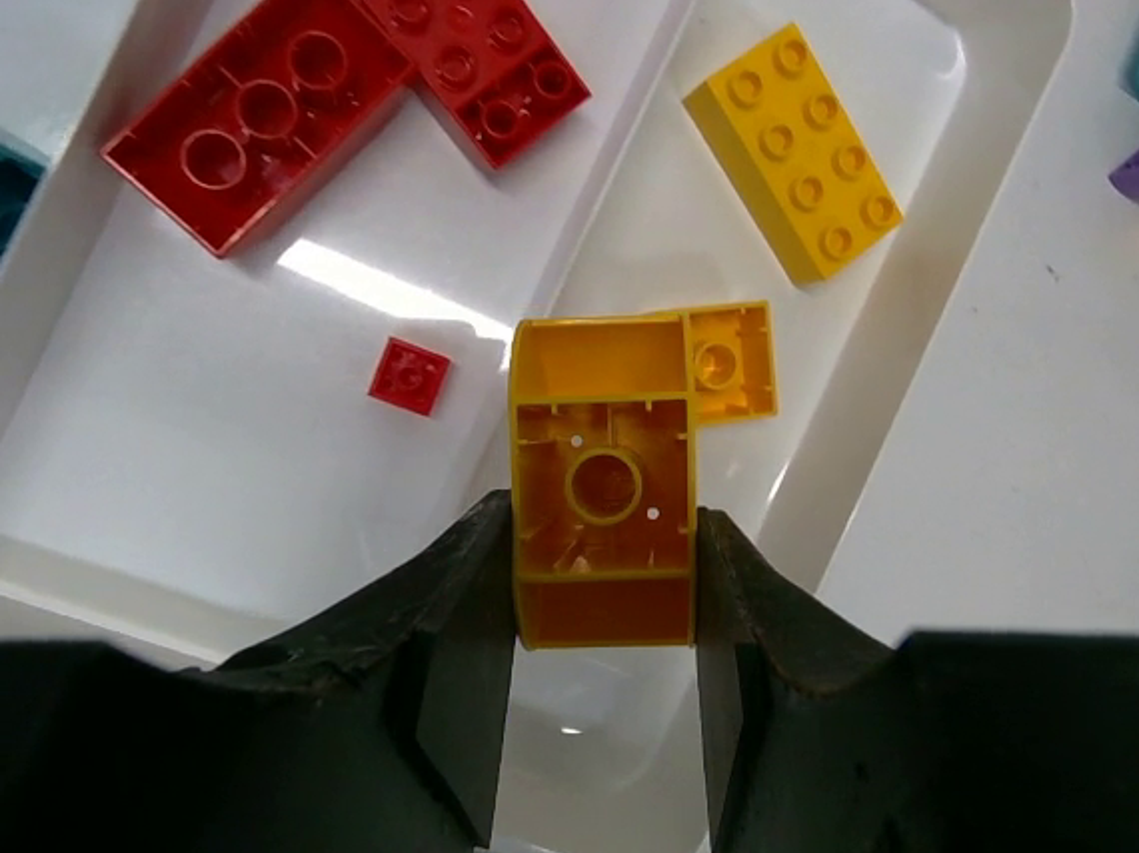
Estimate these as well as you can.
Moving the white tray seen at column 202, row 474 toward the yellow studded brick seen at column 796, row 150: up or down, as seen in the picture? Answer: up
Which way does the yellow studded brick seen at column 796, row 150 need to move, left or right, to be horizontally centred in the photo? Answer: left
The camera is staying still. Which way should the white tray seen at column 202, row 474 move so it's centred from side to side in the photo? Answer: right
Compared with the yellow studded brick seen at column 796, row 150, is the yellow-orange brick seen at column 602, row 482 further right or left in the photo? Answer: left
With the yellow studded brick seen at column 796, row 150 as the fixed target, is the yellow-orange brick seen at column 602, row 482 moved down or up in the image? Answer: up
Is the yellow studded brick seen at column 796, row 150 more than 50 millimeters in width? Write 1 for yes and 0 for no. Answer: 0
